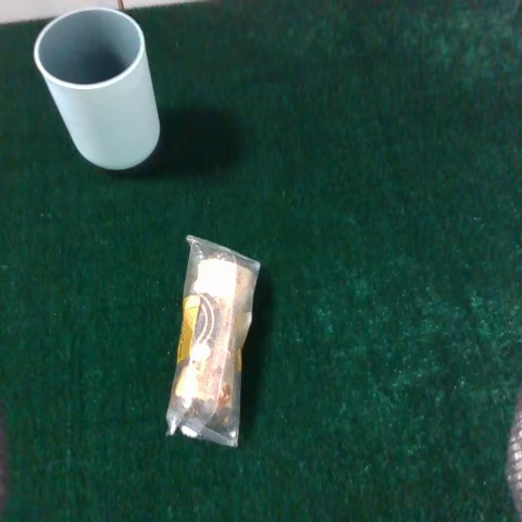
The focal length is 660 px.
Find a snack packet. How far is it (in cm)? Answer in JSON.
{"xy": [222, 276], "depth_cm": 44.1}
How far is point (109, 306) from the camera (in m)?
0.468
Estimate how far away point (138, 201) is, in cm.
50.6
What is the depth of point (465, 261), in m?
0.481
